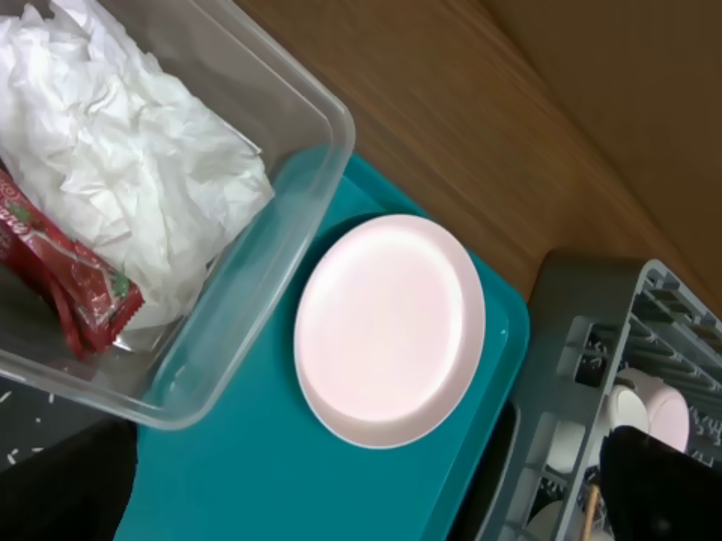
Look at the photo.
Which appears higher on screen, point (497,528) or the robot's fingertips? the robot's fingertips
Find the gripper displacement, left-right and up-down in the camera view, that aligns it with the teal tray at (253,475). left by 86 millimetres and down by 219 millimetres
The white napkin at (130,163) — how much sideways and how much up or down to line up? left by 133 millimetres and up by 8 millimetres
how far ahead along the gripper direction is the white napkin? 196 millimetres
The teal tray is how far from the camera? 357 millimetres
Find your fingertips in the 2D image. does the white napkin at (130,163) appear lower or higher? higher
